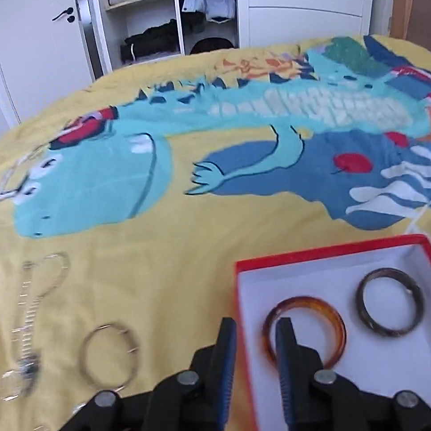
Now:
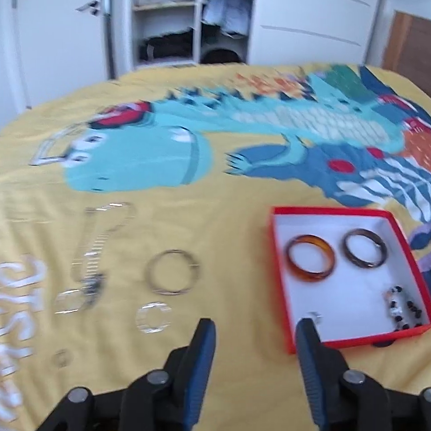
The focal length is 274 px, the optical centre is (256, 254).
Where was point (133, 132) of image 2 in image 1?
[89, 149]
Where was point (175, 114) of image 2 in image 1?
[139, 118]
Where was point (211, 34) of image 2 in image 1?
[196, 23]
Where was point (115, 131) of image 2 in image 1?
[72, 149]
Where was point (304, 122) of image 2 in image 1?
[301, 107]
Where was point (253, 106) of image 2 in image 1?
[237, 93]
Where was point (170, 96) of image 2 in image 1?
[139, 96]
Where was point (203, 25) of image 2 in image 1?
[183, 13]
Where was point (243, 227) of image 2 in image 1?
[202, 284]
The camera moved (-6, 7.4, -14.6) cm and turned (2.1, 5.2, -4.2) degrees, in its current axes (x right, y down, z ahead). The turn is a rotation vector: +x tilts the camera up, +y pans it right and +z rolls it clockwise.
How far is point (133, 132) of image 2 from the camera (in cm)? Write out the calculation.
Match in image 1: (89, 149)
Lens distortion: too large to triangulate
Depth: about 56.6 cm
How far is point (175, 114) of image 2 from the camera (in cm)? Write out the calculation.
Match in image 1: (139, 118)
Lens distortion: too large to triangulate
Depth: about 62.7 cm
